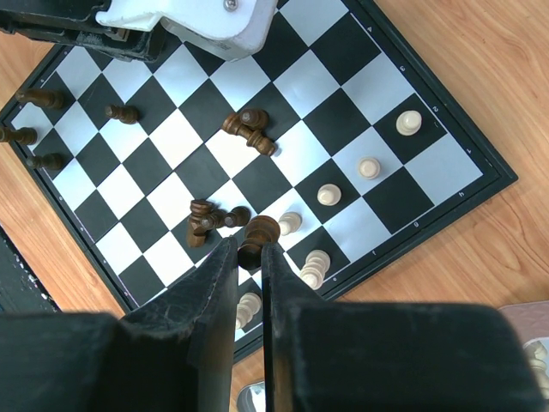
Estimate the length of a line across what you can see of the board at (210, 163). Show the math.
True size ≈ 31.4 cm
Edges: (84, 249), (400, 35)
Size in the image = √((400 - 84)² + (249 - 35)²) = 382 px
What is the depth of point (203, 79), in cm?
28.8
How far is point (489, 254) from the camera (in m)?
0.27
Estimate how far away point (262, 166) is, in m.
0.28
